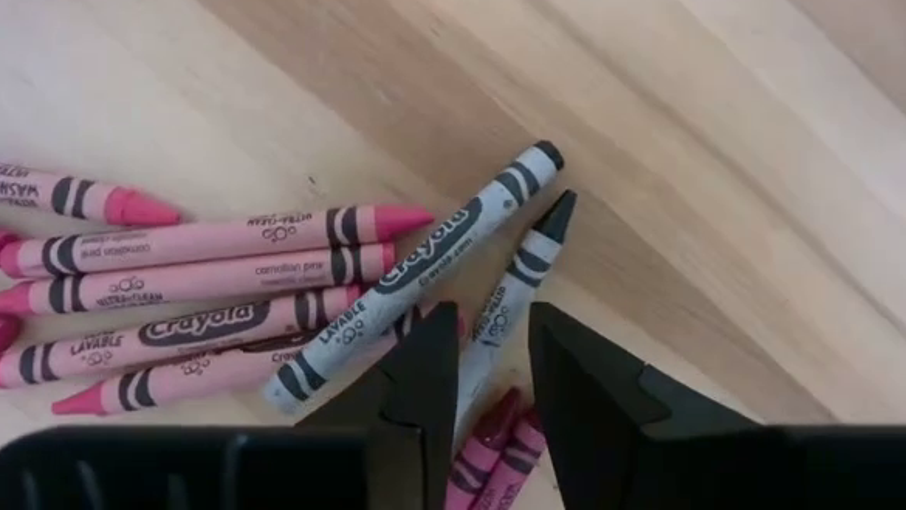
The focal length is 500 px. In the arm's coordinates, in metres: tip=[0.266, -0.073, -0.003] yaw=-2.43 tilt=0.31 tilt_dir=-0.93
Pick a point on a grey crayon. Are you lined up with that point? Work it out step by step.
Grey crayon: pixel (504, 312)
Going straight down, the gripper lands at: (496, 315)
Gap right in the picture: about 0.002 m
Gap up in the picture: about 0.001 m
Picture right, in the arm's axes = (cos(yaw), sin(yaw)) = (cos(-2.43), sin(-2.43)) = (-0.757, -0.653)
Picture up, in the arm's axes = (-sin(yaw), cos(yaw)) = (0.653, -0.757)
Move = gap right * picture right + gap up * picture up = 0.002 * (-0.757, -0.653) + 0.001 * (0.653, -0.757) = (-0.001, -0.002) m
Goal = tip + move = (0.266, -0.073) + (-0.001, -0.002) = (0.265, -0.075) m
Length of the move = sqrt((-0.001)^2 + (-0.002)^2) = 0.002 m
Lined up (within 0.02 m)? 0.002 < 0.02, so yes
